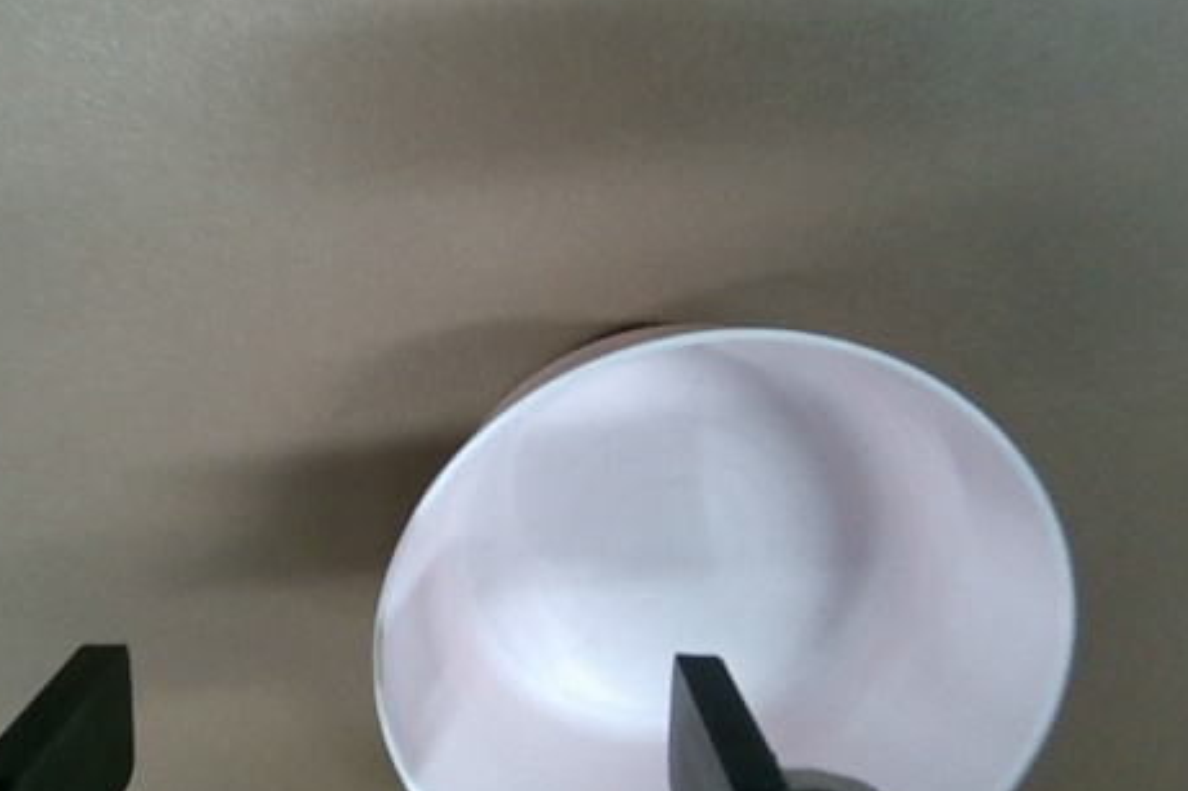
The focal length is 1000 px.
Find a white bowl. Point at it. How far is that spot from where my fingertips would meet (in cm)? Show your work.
Where the fingertips would meet: pixel (401, 718), depth ≈ 16.4 cm
White bowl: pixel (779, 503), depth ≈ 20.2 cm
Forward = object depth - fingertip depth = 20.2 - 16.4 = 3.8 cm
Right of the fingertips ≈ 7.4 cm
Down from the fingertips ≈ -2.9 cm
Total distance = √(forward² + right² + down²) = √(3.8² + 7.4² + (-2.9)²) = 8.8 cm
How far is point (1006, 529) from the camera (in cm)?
17.5
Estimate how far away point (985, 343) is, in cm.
19.9
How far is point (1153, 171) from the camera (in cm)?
19.0
